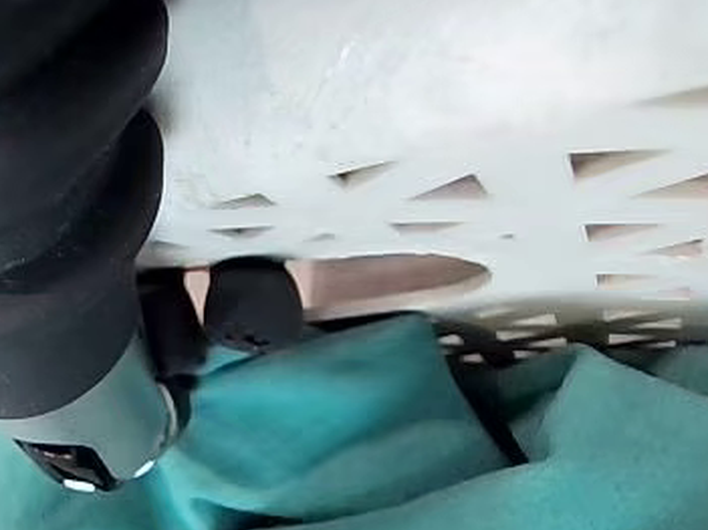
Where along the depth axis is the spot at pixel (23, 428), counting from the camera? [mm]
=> 68 mm
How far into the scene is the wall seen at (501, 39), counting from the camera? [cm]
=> 6.1 cm
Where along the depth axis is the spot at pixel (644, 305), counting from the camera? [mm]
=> 116 mm
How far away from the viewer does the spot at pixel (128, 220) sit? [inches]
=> 2.3 in
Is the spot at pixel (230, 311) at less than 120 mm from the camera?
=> yes
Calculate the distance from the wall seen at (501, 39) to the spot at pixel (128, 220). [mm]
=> 39 mm
